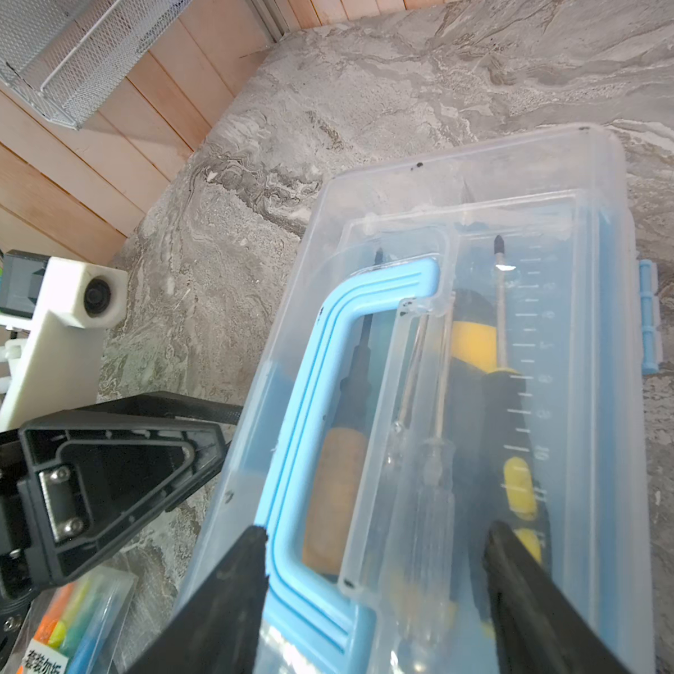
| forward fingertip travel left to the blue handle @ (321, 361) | 2.4in |
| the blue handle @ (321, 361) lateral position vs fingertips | 0.7in to the left |
